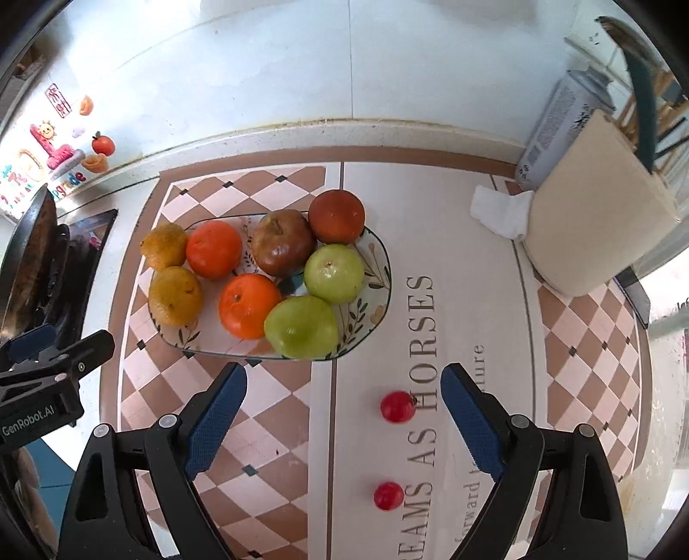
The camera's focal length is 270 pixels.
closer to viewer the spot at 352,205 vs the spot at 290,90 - the spot at 352,205
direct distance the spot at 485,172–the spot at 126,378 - 0.59 m
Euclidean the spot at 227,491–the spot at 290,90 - 0.49 m
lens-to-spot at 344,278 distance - 0.22 m
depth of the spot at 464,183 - 0.33 m
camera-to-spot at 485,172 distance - 0.34 m
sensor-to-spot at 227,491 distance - 0.21 m
